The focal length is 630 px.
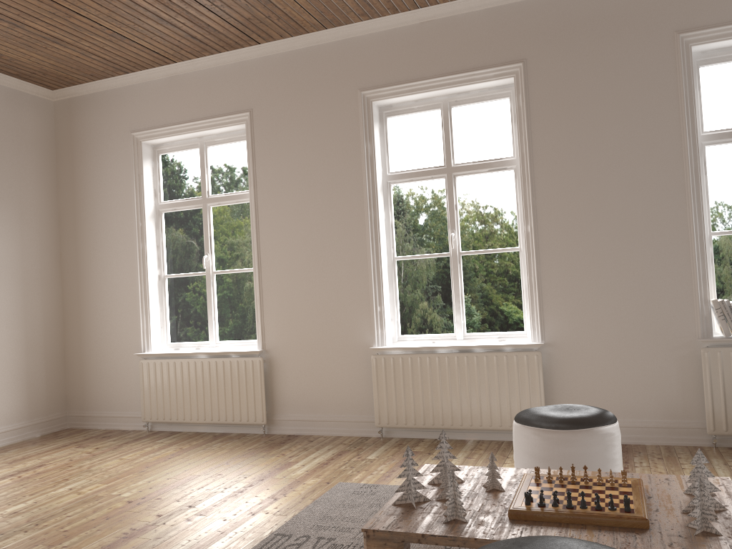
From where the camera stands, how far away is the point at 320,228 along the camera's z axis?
193 inches

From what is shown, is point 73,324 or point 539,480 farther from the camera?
point 73,324

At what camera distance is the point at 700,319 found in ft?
13.0

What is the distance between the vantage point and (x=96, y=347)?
5.70 m

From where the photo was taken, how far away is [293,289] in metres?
4.99

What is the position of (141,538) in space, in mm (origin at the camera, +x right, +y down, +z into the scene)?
(-1040, 1222, 2932)

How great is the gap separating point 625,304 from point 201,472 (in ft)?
9.62

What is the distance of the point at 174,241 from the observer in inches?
223

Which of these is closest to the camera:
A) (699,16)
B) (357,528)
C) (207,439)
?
(357,528)

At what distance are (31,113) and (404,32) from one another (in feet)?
11.3

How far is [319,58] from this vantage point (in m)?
4.93

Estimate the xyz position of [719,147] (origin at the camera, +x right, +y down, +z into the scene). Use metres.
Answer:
(2.30, -0.82, 4.12)

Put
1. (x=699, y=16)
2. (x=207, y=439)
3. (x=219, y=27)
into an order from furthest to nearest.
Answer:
(x=207, y=439), (x=219, y=27), (x=699, y=16)

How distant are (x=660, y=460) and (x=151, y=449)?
3.48m

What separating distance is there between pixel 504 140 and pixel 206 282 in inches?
108

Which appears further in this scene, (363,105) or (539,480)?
(363,105)

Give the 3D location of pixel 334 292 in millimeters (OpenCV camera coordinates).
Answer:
(-244, 140, 4867)

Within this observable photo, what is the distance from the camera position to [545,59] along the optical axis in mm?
4314

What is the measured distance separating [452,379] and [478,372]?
7.8 inches

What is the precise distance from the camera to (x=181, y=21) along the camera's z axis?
14.9 ft

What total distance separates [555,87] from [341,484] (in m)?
2.92

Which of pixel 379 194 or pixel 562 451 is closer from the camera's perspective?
pixel 562 451

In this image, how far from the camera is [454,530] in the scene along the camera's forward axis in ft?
6.64
